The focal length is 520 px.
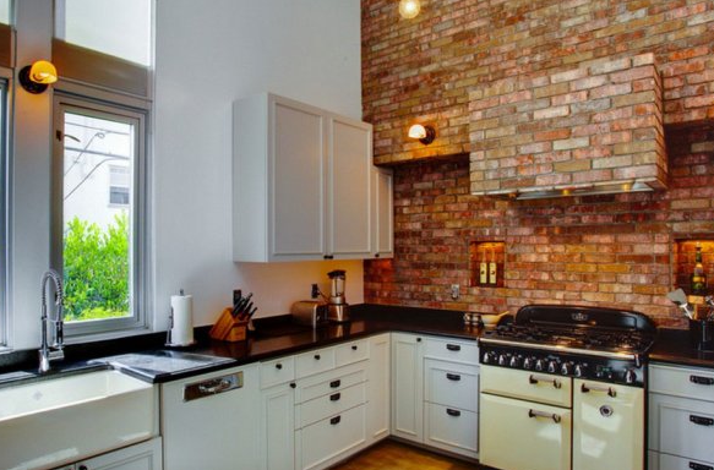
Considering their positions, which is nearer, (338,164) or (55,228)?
(55,228)

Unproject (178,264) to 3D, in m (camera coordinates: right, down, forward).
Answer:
(-1.14, 0.19, 3.26)

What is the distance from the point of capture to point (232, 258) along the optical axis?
361cm

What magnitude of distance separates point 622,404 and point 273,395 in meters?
1.94

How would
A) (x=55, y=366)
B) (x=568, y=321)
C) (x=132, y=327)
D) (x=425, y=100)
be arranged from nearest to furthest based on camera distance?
(x=55, y=366) → (x=132, y=327) → (x=568, y=321) → (x=425, y=100)

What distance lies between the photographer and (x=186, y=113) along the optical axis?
334cm

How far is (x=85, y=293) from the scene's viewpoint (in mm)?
2894

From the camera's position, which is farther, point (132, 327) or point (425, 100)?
point (425, 100)

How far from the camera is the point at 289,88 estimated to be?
4.11 meters

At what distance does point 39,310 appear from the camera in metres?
2.63

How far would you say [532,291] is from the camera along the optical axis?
400 centimetres

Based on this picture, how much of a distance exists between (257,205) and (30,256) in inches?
54.5

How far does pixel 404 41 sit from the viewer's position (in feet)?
15.0

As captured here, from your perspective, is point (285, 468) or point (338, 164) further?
point (338, 164)

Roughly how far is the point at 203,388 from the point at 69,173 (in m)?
1.43

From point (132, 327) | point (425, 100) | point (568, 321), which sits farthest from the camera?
point (425, 100)

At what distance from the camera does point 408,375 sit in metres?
3.94

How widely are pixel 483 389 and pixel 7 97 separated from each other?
322cm

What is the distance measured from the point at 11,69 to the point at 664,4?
3.83m

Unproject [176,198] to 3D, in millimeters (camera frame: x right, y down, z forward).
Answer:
(-1152, -230, 3260)

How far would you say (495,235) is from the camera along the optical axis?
4181 millimetres

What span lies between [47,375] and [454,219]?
3.11 meters

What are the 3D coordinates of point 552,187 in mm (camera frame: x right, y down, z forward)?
(1215, -293, 3362)
